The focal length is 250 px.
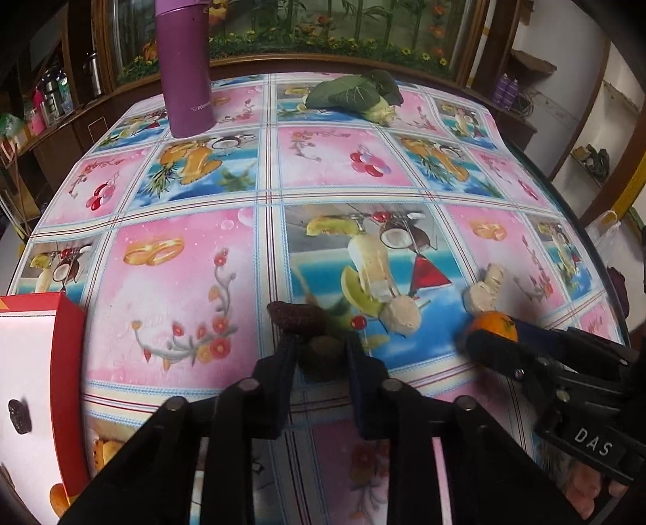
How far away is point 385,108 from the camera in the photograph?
0.270 m

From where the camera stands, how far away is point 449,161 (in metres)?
0.265

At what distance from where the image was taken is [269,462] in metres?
0.092

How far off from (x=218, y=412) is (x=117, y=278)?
14.1 cm

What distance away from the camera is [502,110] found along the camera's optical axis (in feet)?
2.773

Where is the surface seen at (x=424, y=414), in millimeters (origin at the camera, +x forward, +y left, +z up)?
(62, -32, -43)

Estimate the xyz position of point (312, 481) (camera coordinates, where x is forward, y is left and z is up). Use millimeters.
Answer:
(88, 4, -99)

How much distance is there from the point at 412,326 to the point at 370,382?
53mm

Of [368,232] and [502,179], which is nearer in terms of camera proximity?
[368,232]

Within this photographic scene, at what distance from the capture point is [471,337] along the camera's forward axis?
0.378 ft

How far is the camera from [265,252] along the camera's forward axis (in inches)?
6.20

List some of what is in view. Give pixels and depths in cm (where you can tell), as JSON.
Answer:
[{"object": "wrinkled dark date", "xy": [293, 317], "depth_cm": 12.7}, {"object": "small brownish round fruit", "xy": [323, 349], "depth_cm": 11.5}, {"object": "open red box", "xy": [69, 343]}, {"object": "worktop", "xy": [323, 170], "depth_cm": 21.4}]

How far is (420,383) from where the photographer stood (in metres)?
0.120

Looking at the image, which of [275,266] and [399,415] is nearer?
[399,415]

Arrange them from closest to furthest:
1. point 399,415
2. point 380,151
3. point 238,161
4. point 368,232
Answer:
point 399,415
point 368,232
point 238,161
point 380,151

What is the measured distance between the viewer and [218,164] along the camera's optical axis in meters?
0.209

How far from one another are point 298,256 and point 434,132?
324 mm

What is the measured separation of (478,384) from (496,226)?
0.163 meters
